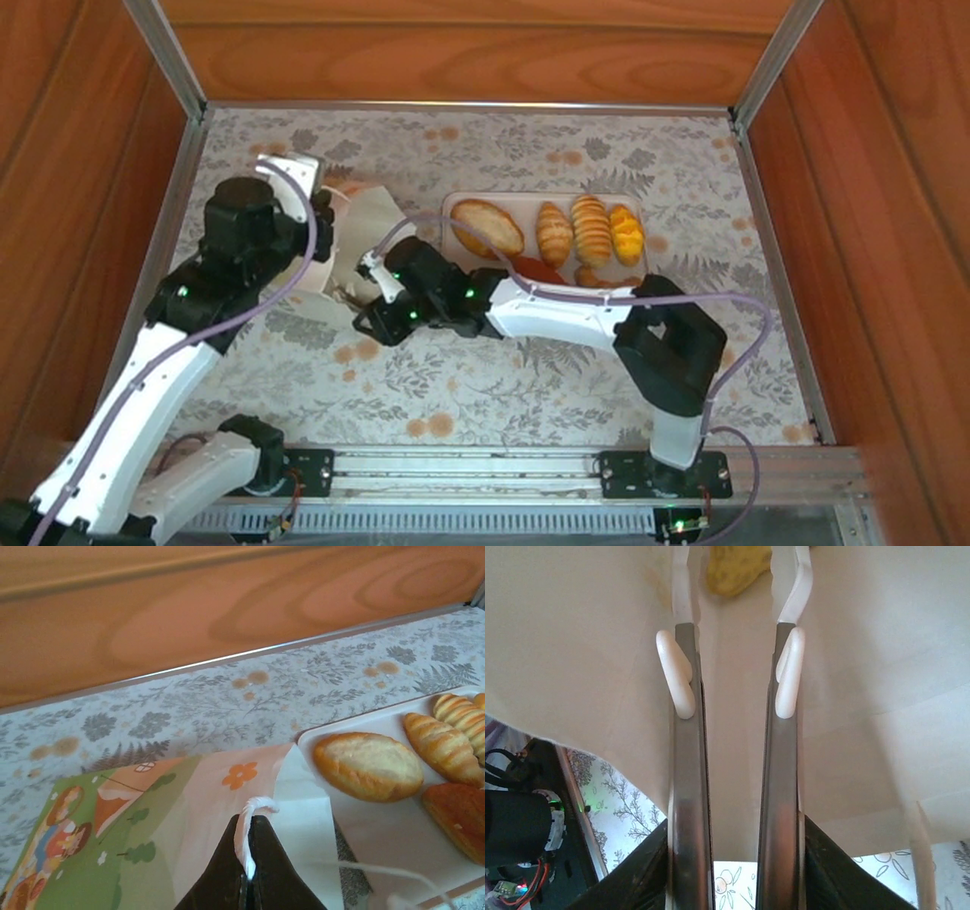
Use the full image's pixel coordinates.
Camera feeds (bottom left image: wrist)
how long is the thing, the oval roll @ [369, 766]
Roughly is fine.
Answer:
Approx. 14 centimetres.
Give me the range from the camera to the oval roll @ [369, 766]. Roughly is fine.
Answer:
Approx. 38 centimetres.
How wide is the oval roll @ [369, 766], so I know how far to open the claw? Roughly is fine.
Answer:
Approx. 9 centimetres.
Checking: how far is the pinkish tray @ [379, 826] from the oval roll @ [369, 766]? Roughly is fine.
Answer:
Approx. 8 centimetres.
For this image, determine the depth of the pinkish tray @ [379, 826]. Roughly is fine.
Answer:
Approx. 38 centimetres.
